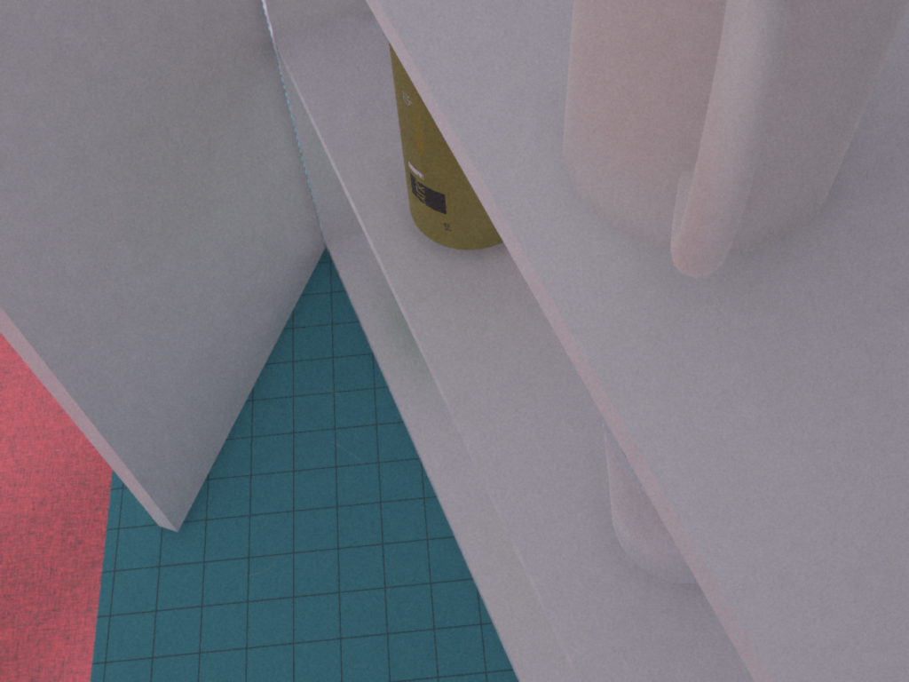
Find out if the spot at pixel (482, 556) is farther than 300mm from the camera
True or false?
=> True.
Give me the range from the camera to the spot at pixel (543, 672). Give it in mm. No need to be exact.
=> 573mm.
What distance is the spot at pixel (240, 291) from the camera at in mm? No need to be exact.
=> 632mm.
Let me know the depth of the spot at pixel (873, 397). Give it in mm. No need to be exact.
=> 212mm.
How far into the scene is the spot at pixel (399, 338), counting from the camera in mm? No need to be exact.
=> 701mm.
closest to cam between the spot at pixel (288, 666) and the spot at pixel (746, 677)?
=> The spot at pixel (746, 677).
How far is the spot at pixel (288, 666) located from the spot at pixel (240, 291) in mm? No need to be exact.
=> 236mm.
